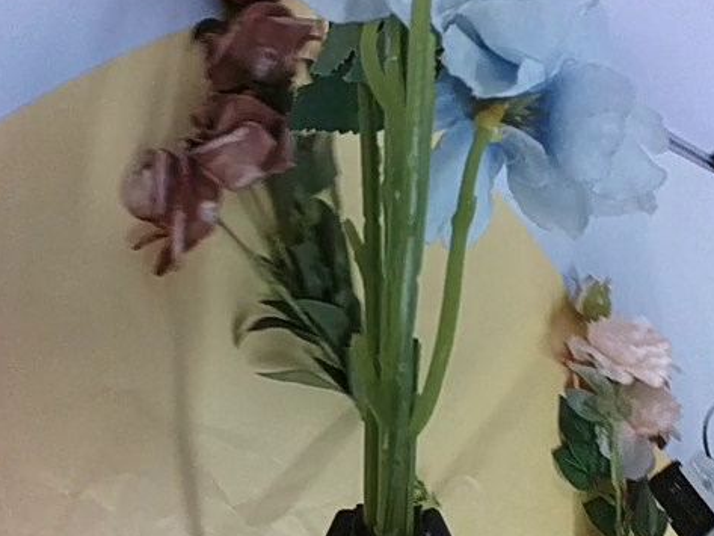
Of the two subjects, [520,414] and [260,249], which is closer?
[260,249]

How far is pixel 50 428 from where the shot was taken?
17.8 cm

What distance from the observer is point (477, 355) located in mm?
283

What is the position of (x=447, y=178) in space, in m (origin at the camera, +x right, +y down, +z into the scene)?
(0.019, -0.019, 0.104)

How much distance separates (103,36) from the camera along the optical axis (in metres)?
0.23

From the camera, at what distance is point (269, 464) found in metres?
0.22

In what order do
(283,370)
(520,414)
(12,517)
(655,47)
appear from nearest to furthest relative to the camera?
(12,517) → (283,370) → (520,414) → (655,47)

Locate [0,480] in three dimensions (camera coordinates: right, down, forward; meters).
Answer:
(-0.146, 0.085, 0.162)

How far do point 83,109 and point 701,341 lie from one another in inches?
20.51

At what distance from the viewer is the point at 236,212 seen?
24.0cm

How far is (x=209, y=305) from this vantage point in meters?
0.22

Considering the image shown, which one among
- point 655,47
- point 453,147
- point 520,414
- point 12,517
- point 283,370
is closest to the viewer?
point 453,147

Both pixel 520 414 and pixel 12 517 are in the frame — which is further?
pixel 520 414

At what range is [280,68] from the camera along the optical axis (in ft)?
0.78

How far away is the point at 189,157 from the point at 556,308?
0.24 metres

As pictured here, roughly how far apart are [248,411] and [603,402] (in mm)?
217

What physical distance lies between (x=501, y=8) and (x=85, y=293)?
19.3 centimetres

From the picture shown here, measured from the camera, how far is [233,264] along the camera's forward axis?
0.765 ft

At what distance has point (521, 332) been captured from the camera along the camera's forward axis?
303mm

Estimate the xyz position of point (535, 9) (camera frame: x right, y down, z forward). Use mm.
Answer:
(32, -47, 82)

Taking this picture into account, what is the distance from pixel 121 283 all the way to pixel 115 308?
12mm

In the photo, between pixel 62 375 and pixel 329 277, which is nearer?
pixel 62 375

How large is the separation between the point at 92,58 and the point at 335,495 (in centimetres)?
24.6
